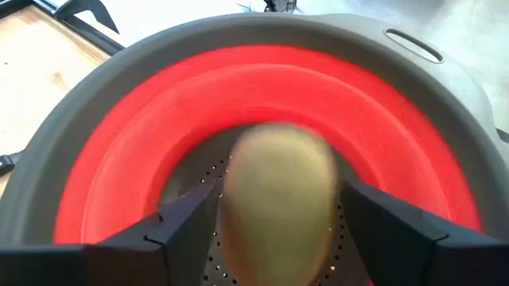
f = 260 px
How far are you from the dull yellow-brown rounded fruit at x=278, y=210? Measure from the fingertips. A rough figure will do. About 2 centimetres
